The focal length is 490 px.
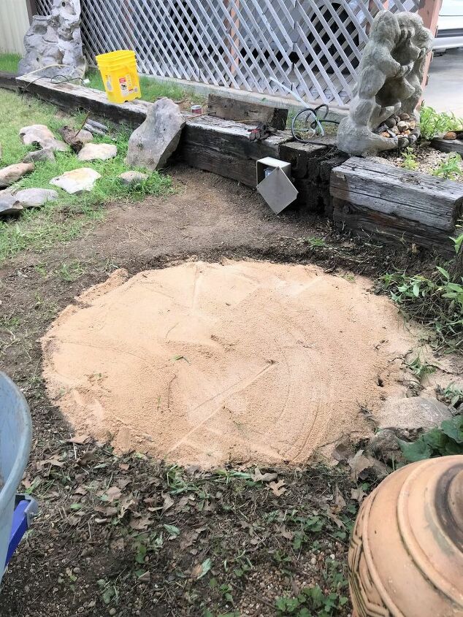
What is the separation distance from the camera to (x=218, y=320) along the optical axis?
2.80 metres

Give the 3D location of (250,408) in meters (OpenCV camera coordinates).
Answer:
(0.09, 0.46, 2.23)

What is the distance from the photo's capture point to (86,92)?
6.40 meters

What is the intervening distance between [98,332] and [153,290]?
509 mm

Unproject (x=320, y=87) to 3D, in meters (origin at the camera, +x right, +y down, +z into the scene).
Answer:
(0.92, -2.26, 4.97)

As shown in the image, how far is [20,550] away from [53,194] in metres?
3.42

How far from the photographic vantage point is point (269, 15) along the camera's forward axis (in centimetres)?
636

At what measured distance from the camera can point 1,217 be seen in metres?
4.13

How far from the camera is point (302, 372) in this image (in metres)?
2.40

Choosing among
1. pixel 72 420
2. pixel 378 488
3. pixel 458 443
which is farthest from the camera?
pixel 72 420

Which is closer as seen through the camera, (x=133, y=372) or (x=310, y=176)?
(x=133, y=372)

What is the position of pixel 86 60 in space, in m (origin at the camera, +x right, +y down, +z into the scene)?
(-2.39, -4.08, 8.01)

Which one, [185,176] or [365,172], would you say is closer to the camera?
[365,172]

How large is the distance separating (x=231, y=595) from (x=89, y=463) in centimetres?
80

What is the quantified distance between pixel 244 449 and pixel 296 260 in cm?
170

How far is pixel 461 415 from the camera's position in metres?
1.91

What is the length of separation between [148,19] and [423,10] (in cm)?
417

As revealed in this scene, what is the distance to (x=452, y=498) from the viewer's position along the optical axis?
1071 mm

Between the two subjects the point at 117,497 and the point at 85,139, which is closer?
the point at 117,497

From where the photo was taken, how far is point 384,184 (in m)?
3.18

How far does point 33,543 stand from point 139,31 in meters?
7.20

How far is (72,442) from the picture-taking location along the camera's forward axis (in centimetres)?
211

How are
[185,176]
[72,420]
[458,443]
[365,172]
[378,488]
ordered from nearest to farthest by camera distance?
[378,488] < [458,443] < [72,420] < [365,172] < [185,176]
